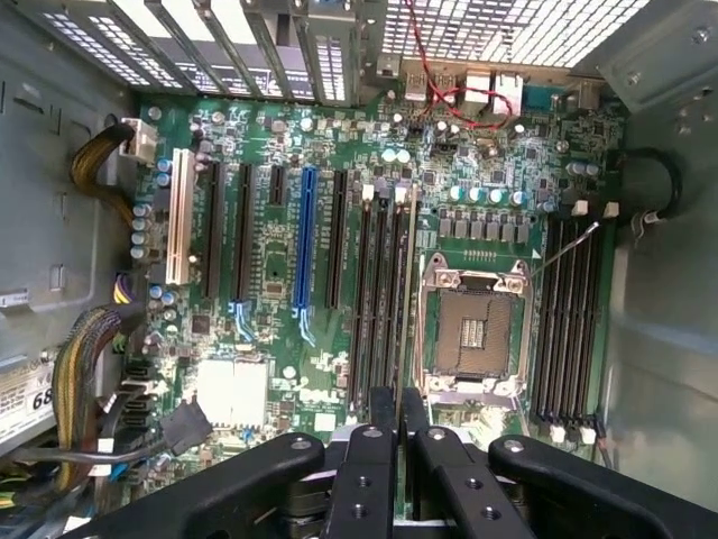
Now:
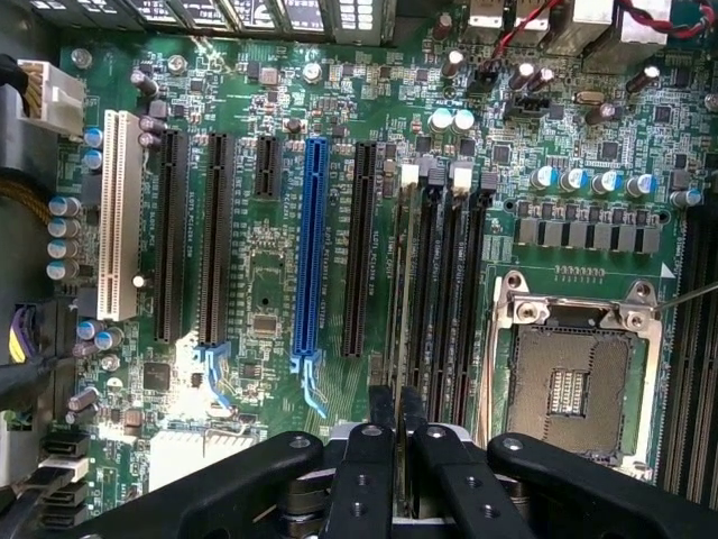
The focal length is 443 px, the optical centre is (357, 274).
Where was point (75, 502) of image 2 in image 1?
[146, 408]
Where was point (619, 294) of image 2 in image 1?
[505, 269]
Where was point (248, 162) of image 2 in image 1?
[264, 181]
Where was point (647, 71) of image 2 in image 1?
[516, 128]
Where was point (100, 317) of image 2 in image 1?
[168, 282]
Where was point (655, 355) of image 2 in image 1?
[529, 308]
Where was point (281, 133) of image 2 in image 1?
[286, 163]
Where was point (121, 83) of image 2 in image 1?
[180, 129]
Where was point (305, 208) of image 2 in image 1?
[302, 212]
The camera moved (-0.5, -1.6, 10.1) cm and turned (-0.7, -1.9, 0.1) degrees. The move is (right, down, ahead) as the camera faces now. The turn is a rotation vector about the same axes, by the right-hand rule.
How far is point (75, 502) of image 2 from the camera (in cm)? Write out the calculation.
In image 1: (146, 408)
Lens distortion: small
With the camera's turn undone = (146, 408) rotated by (0.7, 1.9, -0.1) degrees = (165, 401)
Shift in y = 401 - 502 = -101 px
Pixels from centre = 401 - 274 = 127 px
Depth = (focal length · move down - pixels from centre · move ahead) / shift = (443 · (-1.6) - 127 · 10.1) / (-101) = (-708.8 - 1282.7) / (-101) = -1991.5 / (-101) = 19.7 cm
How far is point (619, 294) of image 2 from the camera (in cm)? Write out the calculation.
In image 1: (505, 269)
Lens distortion: small
With the camera's turn undone = (505, 269) rotated by (0.7, 1.9, -0.1) degrees = (522, 263)
Shift in x = 522 - 619 = -97 px
Pixels from centre = 522 - 357 = 165 px
Depth = (focal length · move right - pixels from centre · move ahead) / shift = (443 · (-0.5) - 165 · 10.1) / (-97) = (-221.5 - 1666.5) / (-97) = -1888 / (-97) = 19.5 cm
